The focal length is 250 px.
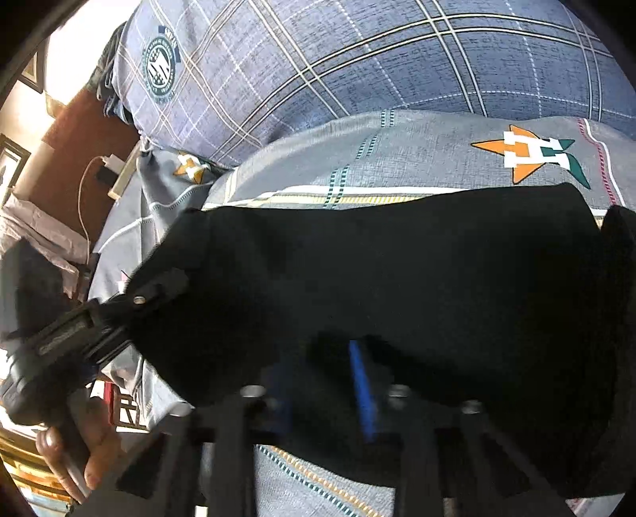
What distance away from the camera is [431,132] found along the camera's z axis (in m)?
0.174

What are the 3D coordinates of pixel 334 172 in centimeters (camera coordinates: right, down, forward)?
(1.2, -9.9, 20.9)

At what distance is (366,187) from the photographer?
7.15 inches

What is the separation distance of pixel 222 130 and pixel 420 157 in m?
0.311

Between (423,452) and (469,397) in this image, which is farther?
(469,397)

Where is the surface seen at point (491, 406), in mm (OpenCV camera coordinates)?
(80, 59, 84)

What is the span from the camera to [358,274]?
142mm

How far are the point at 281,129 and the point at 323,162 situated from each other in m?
0.119

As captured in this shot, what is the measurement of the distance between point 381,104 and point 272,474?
1.164 feet

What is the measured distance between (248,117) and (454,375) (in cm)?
36.7

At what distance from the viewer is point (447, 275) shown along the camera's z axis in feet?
0.384

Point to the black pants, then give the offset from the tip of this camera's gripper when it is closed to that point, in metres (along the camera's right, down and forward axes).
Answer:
[398,278], offset (0.041, -0.037, 0.001)

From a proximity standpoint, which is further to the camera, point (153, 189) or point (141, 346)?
point (153, 189)

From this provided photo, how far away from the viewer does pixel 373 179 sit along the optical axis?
18.2 centimetres

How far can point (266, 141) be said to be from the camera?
0.315 metres

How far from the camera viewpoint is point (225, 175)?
0.383 meters

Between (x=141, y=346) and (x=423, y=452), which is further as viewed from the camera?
(x=141, y=346)

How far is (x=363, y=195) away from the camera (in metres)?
0.180
